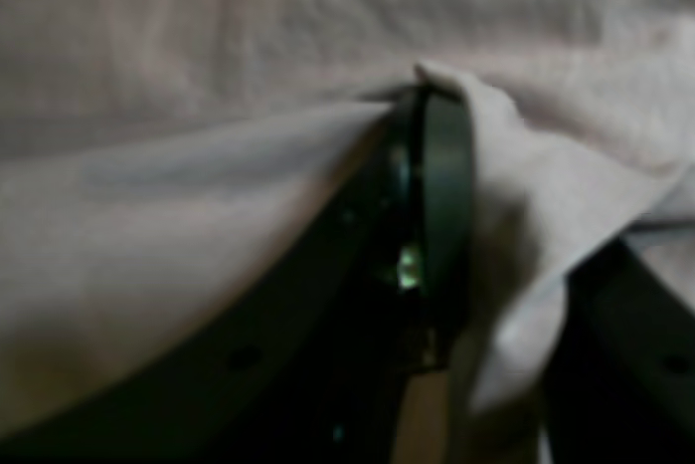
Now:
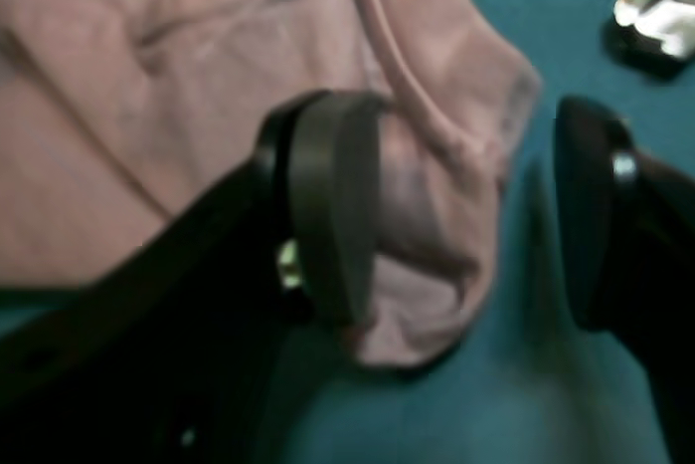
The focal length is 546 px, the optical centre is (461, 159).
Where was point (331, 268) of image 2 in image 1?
on the gripper
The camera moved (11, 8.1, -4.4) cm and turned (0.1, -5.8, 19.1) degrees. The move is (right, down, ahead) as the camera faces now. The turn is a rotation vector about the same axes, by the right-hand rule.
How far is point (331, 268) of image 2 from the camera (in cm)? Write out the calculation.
Match in image 1: it moves with the camera, so can't triangulate
Depth: about 8.4 cm
